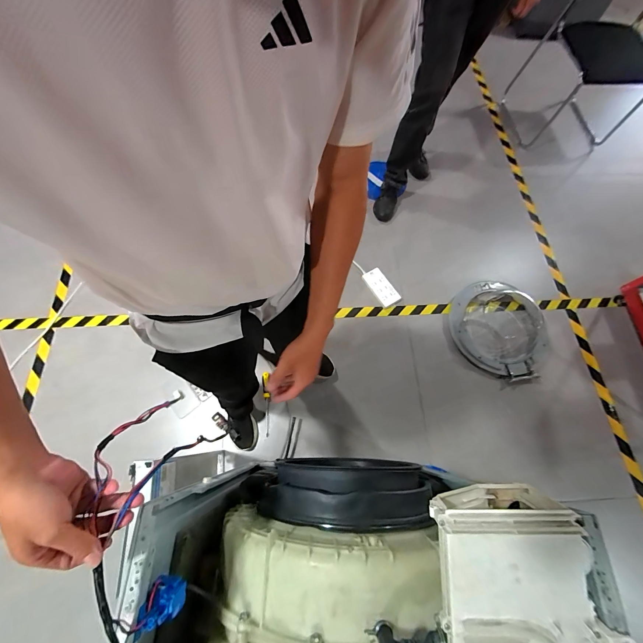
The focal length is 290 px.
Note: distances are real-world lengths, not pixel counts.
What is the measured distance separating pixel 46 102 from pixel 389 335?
4.151 feet

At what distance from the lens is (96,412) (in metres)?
1.110

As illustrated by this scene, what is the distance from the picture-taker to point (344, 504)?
52.6 cm

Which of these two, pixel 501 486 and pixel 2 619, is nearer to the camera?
pixel 501 486

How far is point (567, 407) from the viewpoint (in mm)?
1159

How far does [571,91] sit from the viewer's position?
4.669ft

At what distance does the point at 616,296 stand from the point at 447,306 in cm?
72.1

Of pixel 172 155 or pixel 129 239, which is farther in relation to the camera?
pixel 129 239

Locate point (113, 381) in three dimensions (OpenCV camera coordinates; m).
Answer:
(-0.826, 0.240, 1.172)

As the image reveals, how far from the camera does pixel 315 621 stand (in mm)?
394

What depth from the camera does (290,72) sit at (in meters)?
0.186

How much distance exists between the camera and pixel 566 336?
4.258 feet

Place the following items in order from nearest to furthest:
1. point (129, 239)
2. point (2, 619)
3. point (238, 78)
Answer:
point (238, 78) → point (129, 239) → point (2, 619)

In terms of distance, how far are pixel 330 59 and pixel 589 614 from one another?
60.8cm

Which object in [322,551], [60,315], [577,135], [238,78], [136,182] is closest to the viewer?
[238,78]

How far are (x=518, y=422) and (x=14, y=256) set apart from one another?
2.160 metres

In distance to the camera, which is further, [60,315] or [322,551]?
[60,315]

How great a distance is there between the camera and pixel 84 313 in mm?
1306

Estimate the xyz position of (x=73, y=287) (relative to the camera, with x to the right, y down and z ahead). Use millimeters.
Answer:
(-1136, -158, 1349)

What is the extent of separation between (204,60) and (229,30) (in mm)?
20

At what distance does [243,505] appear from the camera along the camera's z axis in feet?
2.239

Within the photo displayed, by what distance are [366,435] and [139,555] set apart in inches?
36.04

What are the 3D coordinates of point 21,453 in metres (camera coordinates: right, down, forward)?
(-0.290, 0.128, 0.286)
